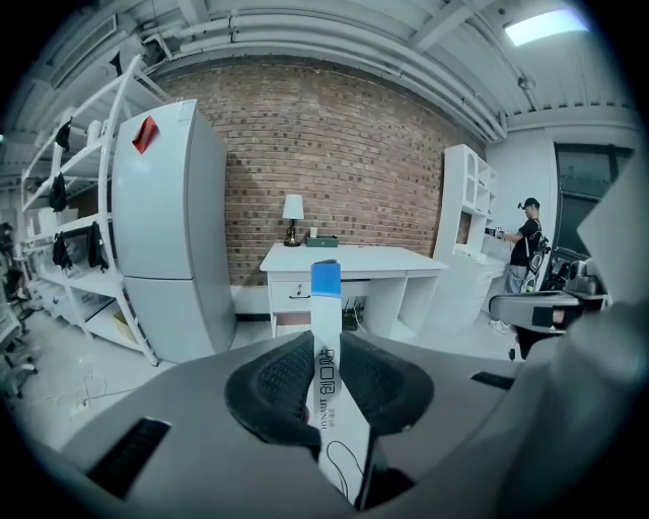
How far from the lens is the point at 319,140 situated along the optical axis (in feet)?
3.783

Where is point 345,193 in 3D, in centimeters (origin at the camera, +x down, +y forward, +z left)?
(-58.2, 133.8, -17.9)

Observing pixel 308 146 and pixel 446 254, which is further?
pixel 446 254

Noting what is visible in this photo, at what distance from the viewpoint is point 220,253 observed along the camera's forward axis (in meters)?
1.034

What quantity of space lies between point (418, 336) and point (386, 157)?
6.085ft

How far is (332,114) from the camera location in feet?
3.606

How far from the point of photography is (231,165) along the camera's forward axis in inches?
40.96

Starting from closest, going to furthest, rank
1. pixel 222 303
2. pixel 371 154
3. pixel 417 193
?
pixel 222 303 < pixel 371 154 < pixel 417 193

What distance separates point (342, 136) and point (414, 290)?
1.569 meters

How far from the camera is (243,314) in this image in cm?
135.4

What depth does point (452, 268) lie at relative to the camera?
1447 millimetres

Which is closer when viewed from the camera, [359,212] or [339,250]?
[339,250]

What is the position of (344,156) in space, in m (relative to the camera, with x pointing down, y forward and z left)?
(-0.909, 1.242, -0.168)

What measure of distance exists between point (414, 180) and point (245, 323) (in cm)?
233.0

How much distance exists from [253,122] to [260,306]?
168.5 centimetres

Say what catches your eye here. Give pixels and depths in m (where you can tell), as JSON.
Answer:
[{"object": "person", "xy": [526, 243]}, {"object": "packet", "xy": [327, 364], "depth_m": 0.099}]

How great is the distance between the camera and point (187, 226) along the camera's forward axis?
23.09 inches

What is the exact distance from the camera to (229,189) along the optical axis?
1.088 meters
